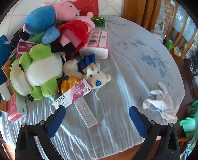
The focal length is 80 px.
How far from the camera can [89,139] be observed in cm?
14.0

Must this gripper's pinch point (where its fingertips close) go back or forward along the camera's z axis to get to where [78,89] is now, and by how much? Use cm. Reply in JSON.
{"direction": "forward", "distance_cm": 1.9}

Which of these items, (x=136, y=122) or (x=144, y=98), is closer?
(x=136, y=122)

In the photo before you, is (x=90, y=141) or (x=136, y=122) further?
(x=90, y=141)

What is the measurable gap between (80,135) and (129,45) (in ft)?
1.14

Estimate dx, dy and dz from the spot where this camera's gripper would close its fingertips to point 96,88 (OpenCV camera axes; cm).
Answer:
(-0.4, -2.6, 4.7)

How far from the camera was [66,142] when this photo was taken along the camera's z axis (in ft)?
0.44

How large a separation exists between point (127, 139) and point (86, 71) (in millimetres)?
199

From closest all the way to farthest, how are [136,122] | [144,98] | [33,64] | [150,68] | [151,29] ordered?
[136,122]
[33,64]
[144,98]
[150,68]
[151,29]

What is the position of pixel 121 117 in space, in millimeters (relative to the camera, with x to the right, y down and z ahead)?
(55, 77, 159)

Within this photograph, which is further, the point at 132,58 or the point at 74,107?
the point at 132,58

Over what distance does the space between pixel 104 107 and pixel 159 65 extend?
0.861ft

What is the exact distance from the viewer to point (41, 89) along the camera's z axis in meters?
0.16

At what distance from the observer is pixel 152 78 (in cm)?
19.7

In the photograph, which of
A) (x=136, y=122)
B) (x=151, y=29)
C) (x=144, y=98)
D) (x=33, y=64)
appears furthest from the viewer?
(x=151, y=29)

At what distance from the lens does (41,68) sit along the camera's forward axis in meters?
0.13

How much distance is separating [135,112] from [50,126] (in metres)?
0.10

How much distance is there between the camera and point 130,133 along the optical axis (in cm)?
14.0

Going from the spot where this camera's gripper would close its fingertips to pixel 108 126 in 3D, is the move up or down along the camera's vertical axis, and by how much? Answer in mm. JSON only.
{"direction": "down", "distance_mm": 60}

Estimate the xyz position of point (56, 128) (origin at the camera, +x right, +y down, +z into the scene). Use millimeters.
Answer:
(-50, 54, 71)

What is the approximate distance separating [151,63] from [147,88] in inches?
4.48

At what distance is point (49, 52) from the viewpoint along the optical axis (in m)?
0.14

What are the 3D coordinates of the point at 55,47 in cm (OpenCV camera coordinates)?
(-9.9, -8.6, 14.3)

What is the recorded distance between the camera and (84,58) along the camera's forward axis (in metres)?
0.20

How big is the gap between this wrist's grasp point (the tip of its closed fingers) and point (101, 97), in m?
0.05

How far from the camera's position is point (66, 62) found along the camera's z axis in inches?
7.17

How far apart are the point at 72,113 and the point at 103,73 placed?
0.12 m
